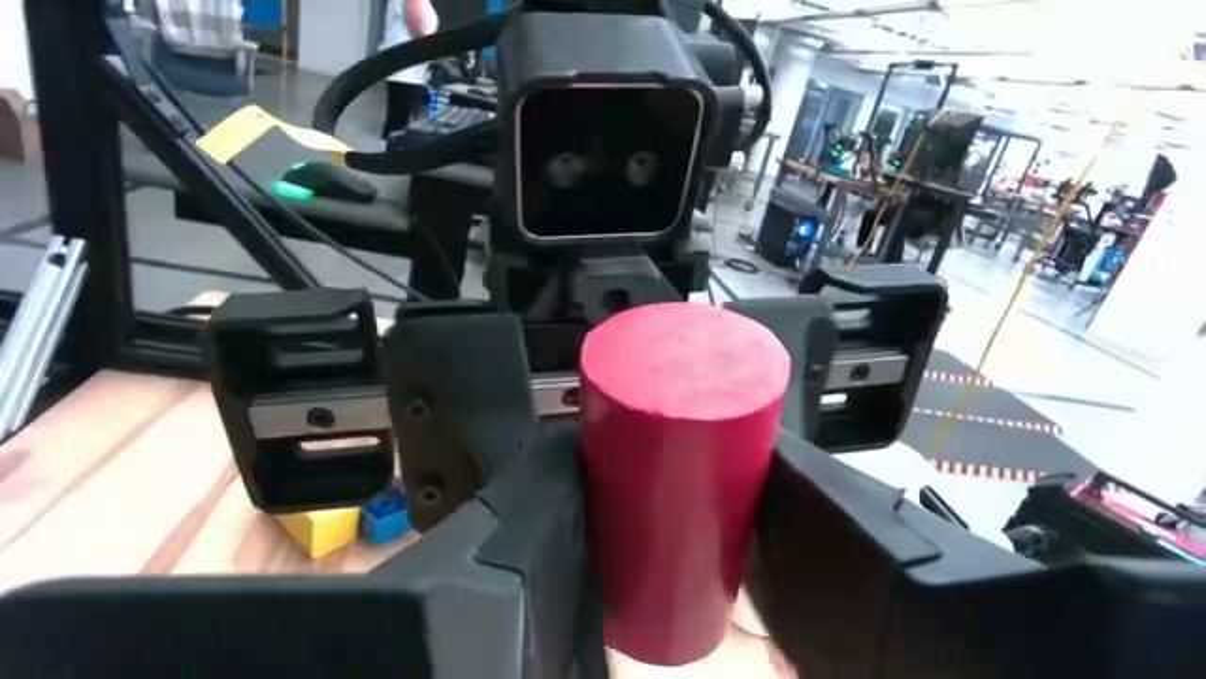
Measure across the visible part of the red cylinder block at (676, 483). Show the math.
Actual size ≈ 2.5 cm
Opposite edges: (586, 483), (762, 483)
Size in pixels = 762 - 586 = 176 px
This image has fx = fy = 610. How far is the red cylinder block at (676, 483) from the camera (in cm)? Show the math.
Depth = focal length * actual size / size in pixels = 610 * 2.5 / 176 = 8.7 cm
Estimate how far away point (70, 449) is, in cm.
40.3
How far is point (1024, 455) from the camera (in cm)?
303.5
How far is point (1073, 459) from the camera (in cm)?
312.5
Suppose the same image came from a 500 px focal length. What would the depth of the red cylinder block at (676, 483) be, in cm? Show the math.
Depth = focal length * actual size / size in pixels = 500 * 2.5 / 176 = 7.1 cm
